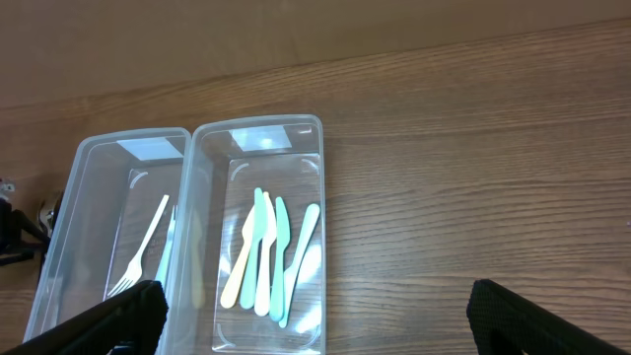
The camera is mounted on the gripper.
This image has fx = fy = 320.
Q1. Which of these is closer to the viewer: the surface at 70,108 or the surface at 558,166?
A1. The surface at 558,166.

